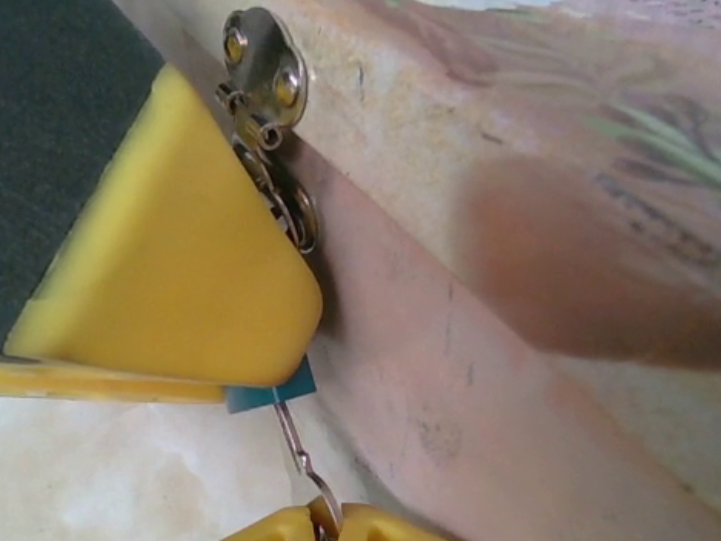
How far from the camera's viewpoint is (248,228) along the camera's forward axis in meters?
0.076

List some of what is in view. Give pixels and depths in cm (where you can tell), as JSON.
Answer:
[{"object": "padlock", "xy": [277, 388], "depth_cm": 9.0}, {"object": "key", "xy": [302, 457]}]

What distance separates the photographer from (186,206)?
6.8 centimetres

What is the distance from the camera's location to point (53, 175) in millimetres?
60

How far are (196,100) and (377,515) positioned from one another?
6.0 centimetres

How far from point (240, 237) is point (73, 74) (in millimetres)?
26

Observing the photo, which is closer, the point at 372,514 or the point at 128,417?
the point at 372,514

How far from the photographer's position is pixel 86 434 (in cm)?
19.0

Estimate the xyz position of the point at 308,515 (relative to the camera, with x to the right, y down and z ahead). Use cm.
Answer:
(-0.7, 3.5, 8.3)

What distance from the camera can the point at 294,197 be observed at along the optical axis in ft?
0.309

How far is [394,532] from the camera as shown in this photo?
7.9 centimetres

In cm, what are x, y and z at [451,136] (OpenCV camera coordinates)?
(0.9, -1.3, 6.3)

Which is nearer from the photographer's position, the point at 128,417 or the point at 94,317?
the point at 94,317

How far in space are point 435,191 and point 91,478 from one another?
0.165m

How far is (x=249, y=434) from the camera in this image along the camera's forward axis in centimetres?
18.6

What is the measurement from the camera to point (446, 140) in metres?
0.063

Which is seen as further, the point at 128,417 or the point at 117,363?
the point at 128,417

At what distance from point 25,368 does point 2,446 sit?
157mm
